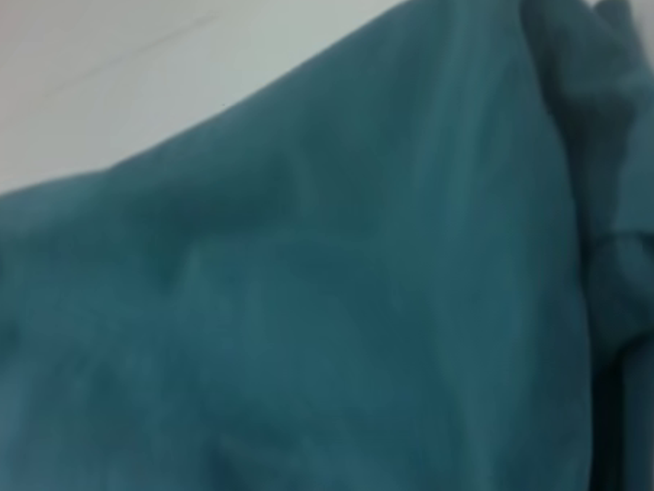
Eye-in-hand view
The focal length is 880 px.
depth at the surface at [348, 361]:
28.3 centimetres
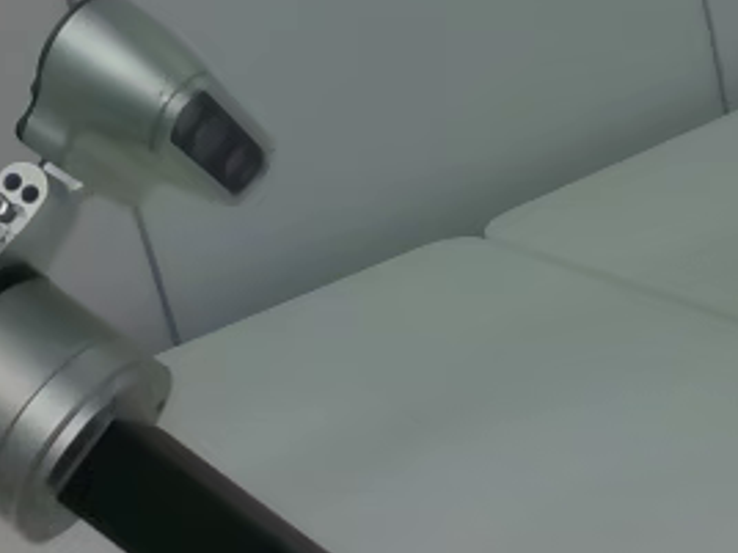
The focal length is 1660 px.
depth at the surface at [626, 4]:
103.3 centimetres
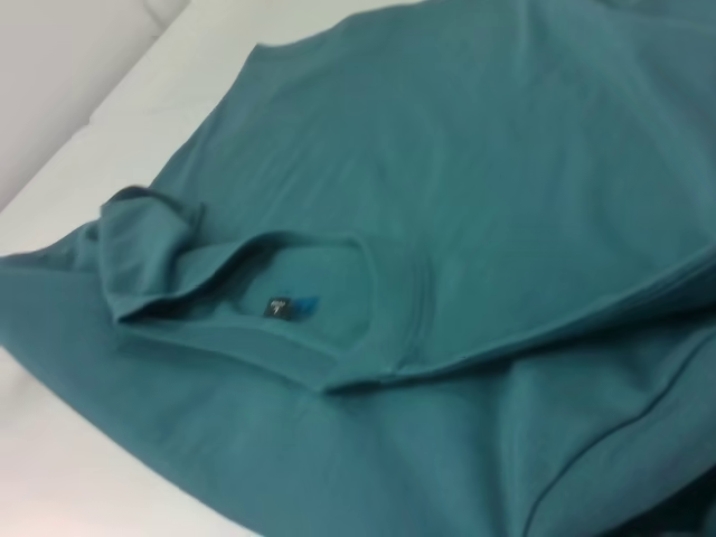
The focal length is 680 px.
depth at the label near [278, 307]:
39.5 centimetres
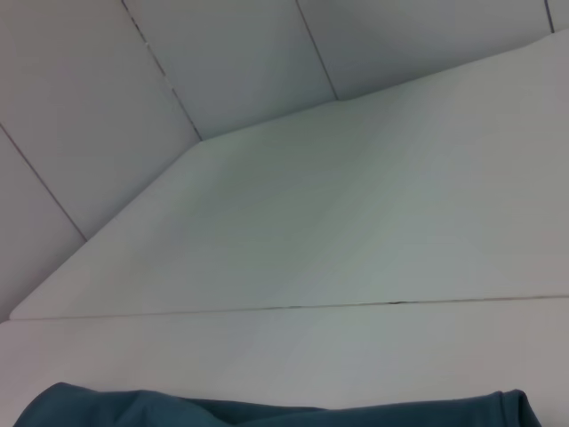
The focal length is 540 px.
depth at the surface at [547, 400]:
32.6 centimetres
